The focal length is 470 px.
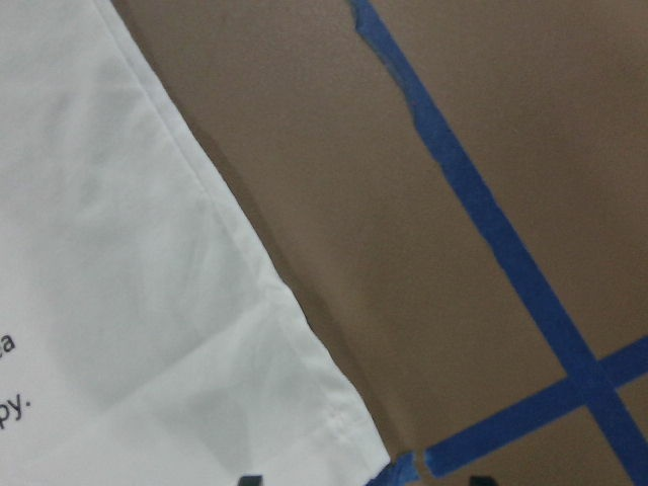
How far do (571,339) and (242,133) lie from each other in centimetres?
13.4

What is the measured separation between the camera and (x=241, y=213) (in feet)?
0.563

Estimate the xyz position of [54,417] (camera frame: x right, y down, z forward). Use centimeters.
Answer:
(-10.5, 6.8, 18.1)

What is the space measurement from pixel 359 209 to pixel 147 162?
0.273 ft

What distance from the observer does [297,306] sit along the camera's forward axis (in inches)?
6.55

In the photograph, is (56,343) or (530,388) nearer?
(530,388)

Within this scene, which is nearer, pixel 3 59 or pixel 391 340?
pixel 391 340

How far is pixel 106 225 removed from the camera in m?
0.180

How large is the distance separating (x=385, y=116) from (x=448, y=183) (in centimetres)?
3.2

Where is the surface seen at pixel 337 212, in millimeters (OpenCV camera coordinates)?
(4, -10, 166)

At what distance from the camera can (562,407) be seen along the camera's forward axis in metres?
0.150

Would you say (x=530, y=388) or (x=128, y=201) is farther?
(x=128, y=201)

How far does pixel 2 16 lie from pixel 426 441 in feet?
0.774

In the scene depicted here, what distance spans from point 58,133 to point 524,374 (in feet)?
0.639

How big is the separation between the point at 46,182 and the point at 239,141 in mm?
81

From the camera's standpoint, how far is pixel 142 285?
0.579 ft

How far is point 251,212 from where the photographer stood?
0.564 ft

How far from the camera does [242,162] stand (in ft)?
0.569

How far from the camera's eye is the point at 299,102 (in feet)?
0.559

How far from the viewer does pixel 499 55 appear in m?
0.159

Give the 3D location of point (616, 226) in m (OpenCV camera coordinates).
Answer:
(0.093, -0.005, 0.150)
